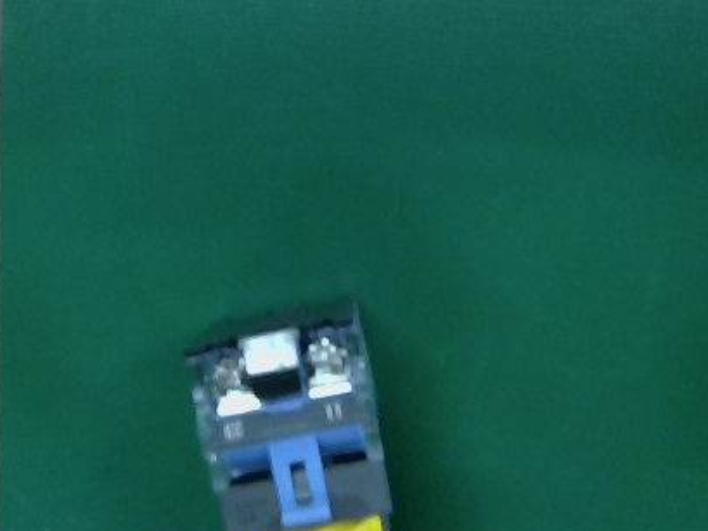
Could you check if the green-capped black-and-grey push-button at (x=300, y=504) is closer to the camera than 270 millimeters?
yes
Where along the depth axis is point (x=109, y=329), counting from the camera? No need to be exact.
161 millimeters
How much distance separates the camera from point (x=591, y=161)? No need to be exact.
154 millimeters
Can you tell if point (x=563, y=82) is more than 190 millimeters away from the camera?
no
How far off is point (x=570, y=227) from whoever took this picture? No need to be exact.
156 millimeters
